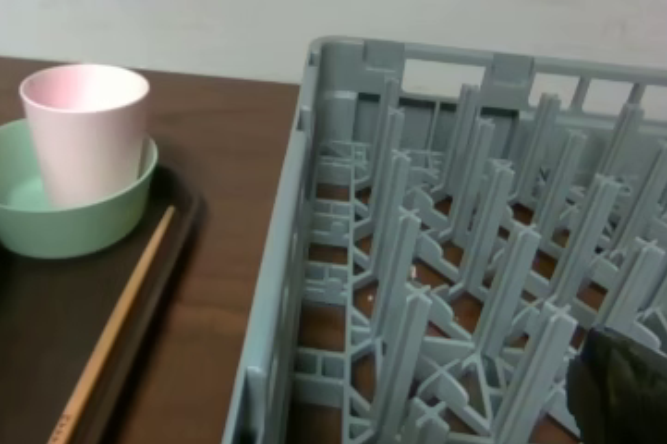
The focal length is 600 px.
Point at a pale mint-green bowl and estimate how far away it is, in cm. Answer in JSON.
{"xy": [45, 232], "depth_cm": 33.5}
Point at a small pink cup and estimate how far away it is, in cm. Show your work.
Pixel: (85, 172)
Edges: (34, 144), (144, 117)
Apparent span = √((144 − 34)² + (144 − 117)²) = 113 px
Physical span ≈ 6.4 cm
Depth = focal length × physical span / apparent span = 600 × 6.4 / 113 = 34.0 cm
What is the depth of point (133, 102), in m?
0.350
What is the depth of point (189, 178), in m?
0.450
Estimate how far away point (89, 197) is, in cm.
36.3
